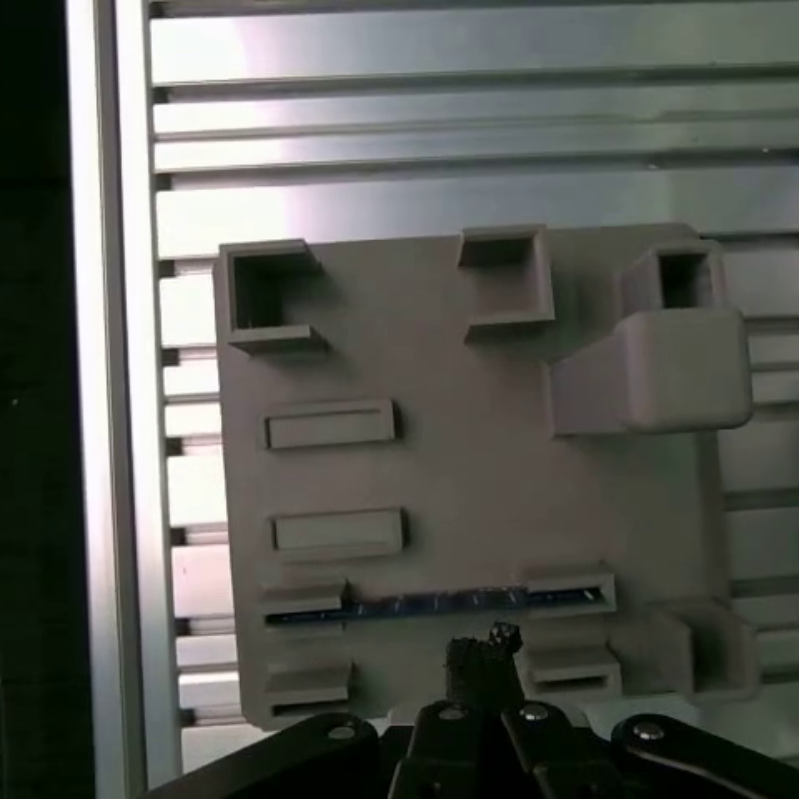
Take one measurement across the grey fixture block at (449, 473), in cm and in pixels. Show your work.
Real span ≈ 21.6 cm
Edge pixels: (227, 488), (715, 457)
Apparent span = √((715 - 227)² + (488 - 457)²) = 489 px
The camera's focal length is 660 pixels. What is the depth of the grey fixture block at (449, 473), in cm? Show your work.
Depth = focal length · real span / apparent span = 660 · 21.6 / 489 = 29.2 cm
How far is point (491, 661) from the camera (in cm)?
14.4
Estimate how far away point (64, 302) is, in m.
1.073
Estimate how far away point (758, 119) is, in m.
0.306
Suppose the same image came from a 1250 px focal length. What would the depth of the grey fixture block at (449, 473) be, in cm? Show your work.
Depth = focal length · real span / apparent span = 1250 · 21.6 / 489 = 55.2 cm
